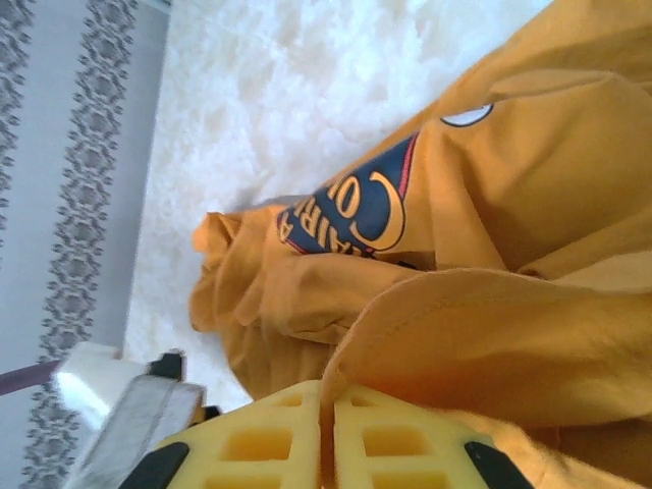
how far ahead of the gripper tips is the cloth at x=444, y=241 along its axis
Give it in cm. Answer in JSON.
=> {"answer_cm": 7.3}
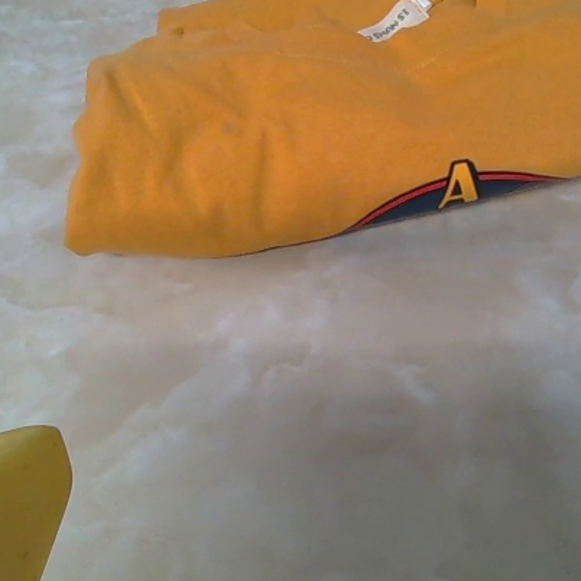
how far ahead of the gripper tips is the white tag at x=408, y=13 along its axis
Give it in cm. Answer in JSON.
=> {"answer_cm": 21.6}
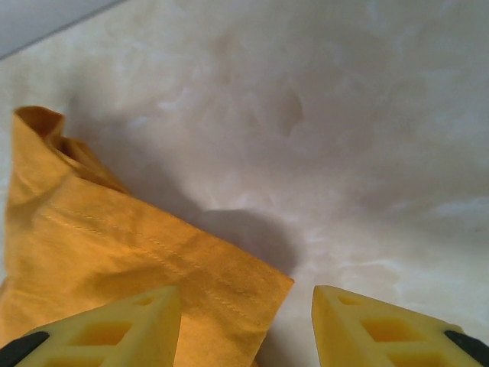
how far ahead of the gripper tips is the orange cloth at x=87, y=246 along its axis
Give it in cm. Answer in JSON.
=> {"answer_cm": 4.1}
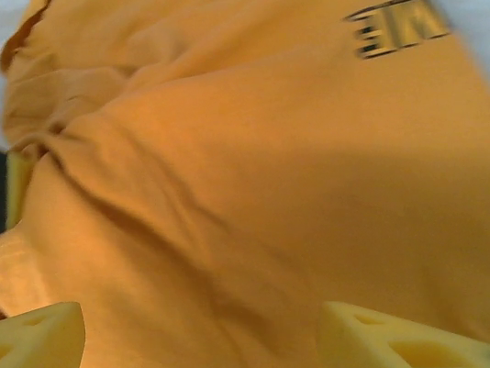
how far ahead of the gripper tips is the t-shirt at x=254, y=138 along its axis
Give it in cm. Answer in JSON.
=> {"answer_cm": 9.7}
